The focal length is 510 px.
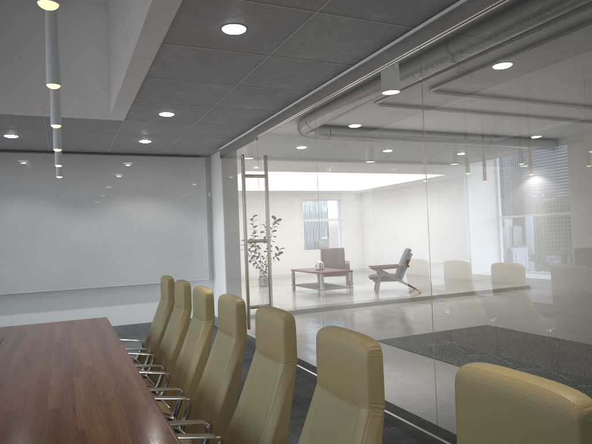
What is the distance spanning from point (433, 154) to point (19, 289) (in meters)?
7.86

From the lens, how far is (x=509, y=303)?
3.52 m

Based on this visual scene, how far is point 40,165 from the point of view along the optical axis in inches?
363

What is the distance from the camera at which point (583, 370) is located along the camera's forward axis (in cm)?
303

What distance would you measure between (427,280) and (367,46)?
218 centimetres

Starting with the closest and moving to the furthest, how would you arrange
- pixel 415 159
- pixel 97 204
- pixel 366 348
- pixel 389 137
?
pixel 366 348
pixel 415 159
pixel 389 137
pixel 97 204

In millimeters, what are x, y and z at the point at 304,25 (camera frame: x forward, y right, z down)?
(4160, 68, -1597)

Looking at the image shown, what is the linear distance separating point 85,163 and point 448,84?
24.6 ft

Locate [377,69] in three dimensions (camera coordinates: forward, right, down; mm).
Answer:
(4863, 770, -1450)

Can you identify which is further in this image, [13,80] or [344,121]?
[13,80]

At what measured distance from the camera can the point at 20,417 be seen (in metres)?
2.72

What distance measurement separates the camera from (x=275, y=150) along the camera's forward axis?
7291 millimetres

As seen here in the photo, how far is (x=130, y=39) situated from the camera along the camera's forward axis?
4687 millimetres

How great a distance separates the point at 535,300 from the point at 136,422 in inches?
99.2

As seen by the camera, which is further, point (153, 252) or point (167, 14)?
point (153, 252)

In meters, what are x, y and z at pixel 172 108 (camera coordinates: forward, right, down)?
(6.66, -1.60, -1.47)

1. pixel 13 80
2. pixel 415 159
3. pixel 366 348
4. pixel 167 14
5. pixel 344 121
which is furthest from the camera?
pixel 13 80

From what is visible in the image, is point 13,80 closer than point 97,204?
Yes

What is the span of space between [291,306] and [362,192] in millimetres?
2337

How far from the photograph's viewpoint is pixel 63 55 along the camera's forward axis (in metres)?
6.68

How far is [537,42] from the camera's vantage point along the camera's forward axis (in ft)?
10.7

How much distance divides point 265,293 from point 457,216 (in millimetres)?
4343

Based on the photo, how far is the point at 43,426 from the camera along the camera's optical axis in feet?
8.40
